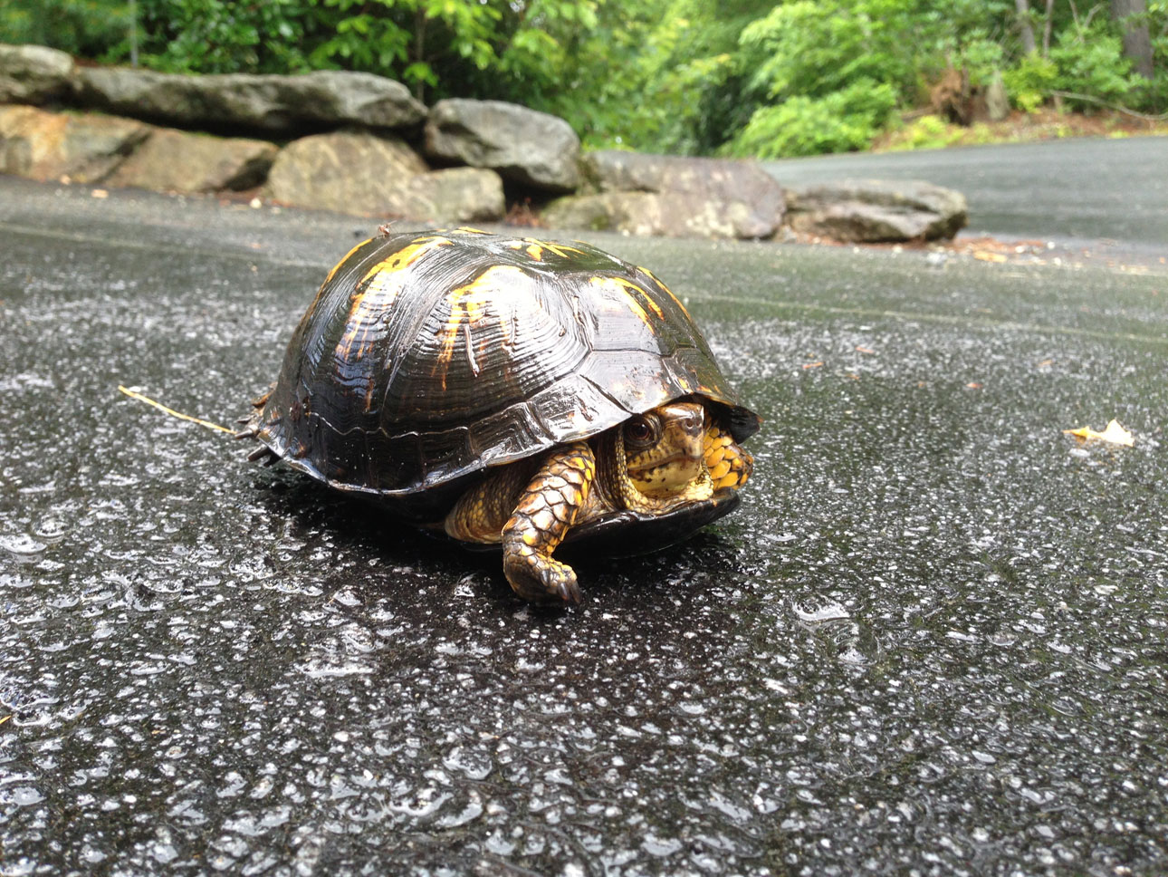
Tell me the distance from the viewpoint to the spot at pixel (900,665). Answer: Looks like 25.0 in.
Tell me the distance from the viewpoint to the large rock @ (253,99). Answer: Looks like 118.3 in.
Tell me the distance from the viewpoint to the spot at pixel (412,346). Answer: Looks like 29.5 in.
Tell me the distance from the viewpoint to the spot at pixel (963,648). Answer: Looks like 25.6 in.
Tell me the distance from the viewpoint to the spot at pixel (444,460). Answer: Looks like 28.5 in.
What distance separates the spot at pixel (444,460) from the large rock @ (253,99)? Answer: 103.4 in or so.
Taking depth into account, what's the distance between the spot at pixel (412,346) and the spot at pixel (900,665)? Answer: approx 15.4 in
